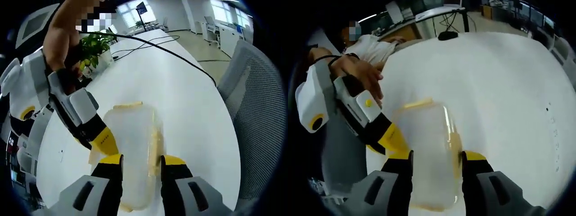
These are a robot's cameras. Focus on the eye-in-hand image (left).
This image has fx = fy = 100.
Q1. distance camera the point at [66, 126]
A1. 118 mm.

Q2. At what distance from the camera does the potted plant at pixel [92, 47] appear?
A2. 425 mm.

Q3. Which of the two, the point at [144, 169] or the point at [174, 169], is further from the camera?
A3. The point at [144, 169].

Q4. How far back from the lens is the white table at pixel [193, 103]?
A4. 210 mm.

